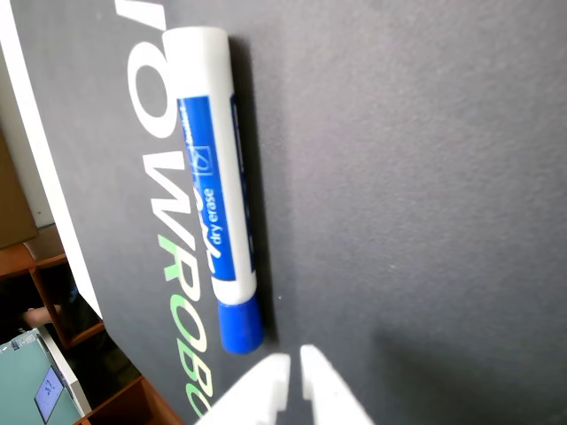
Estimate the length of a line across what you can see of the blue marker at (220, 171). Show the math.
True size: about 11.7 cm
Endpoints: (193, 27), (255, 348)
Apparent size = sqrt((255 - 193)^2 + (348 - 27)^2) = 327 px
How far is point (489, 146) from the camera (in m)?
0.061
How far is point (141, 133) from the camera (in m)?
0.154
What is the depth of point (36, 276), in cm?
128.1
